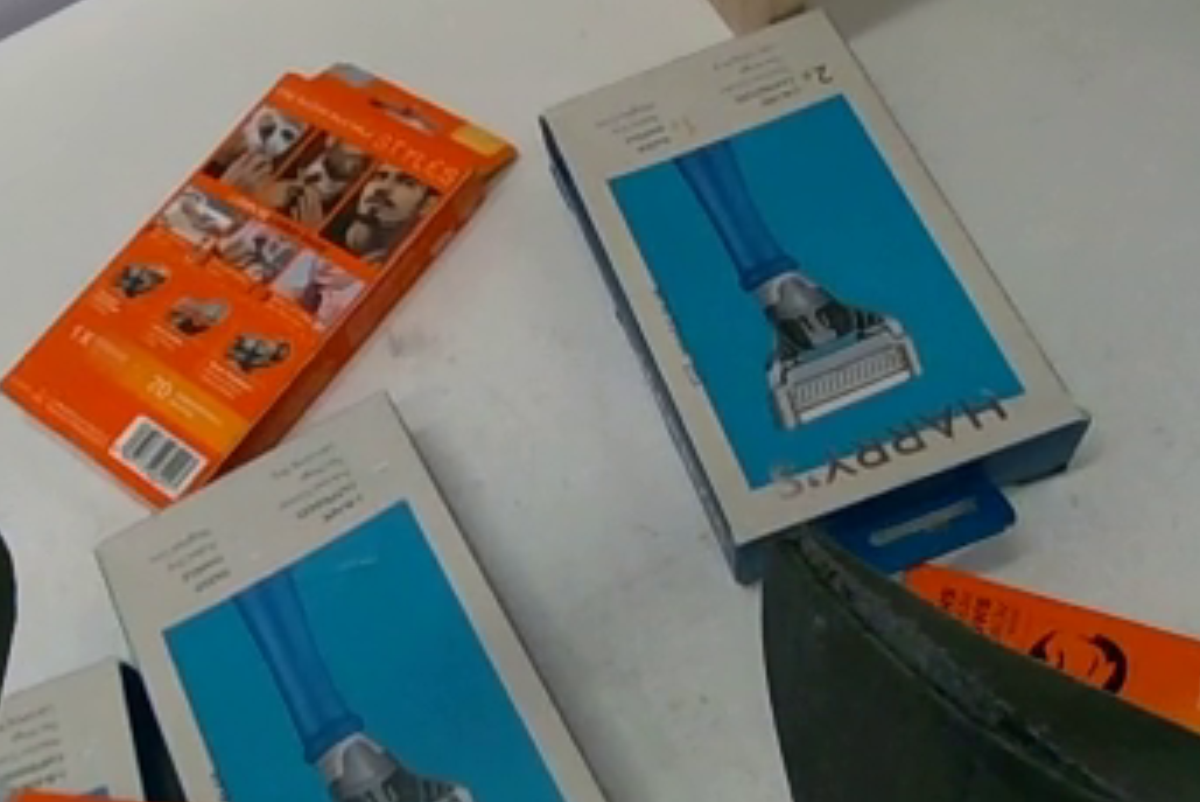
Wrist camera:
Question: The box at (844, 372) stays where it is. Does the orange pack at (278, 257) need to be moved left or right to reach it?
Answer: right

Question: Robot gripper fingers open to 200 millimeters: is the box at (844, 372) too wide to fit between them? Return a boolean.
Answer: False

